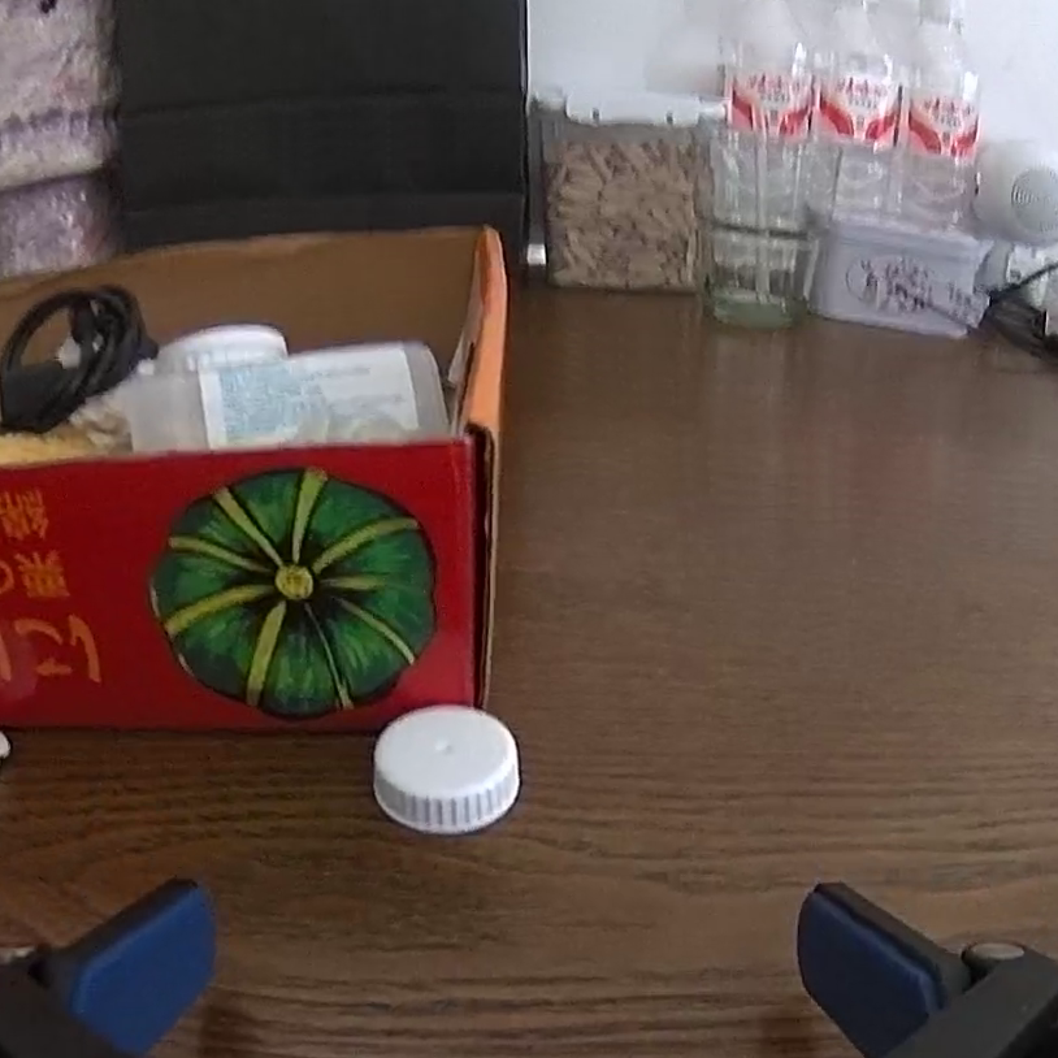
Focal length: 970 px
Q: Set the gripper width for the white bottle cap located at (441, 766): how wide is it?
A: About 0.029 m
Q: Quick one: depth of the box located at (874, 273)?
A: About 0.512 m
